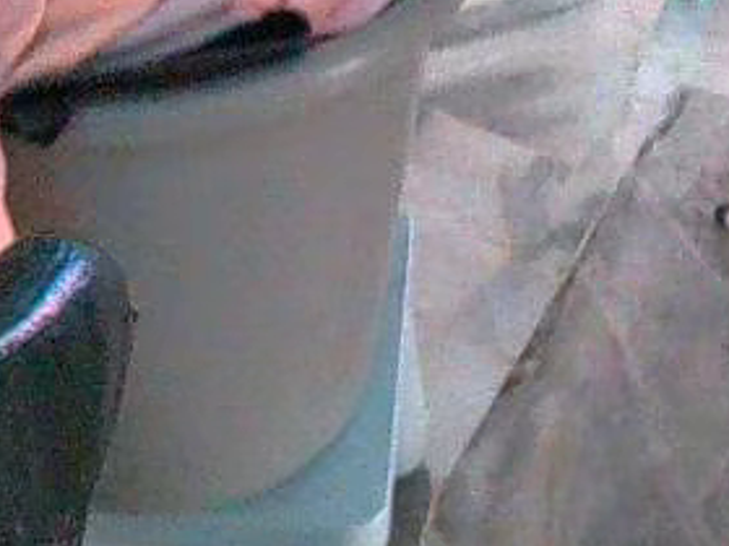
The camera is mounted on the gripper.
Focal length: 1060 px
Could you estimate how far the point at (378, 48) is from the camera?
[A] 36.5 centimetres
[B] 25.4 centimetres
A

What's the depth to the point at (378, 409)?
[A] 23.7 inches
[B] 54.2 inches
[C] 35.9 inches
A

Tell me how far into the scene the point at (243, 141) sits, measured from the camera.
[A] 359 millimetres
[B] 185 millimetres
A

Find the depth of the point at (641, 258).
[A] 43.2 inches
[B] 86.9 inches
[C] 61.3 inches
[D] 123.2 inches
A

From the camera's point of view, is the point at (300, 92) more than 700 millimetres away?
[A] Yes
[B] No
B

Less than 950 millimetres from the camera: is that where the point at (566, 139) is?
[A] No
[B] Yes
A

